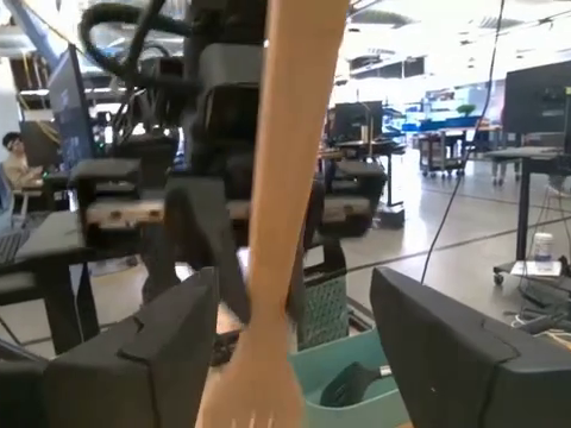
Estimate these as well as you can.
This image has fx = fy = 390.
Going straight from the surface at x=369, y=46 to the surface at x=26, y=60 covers 4.6 m.
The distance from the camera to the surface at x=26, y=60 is 4.9 m.
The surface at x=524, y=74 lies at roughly 2.6 m from the camera.
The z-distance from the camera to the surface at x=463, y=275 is 3.1 m.
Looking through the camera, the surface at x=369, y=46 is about 5.3 m away.
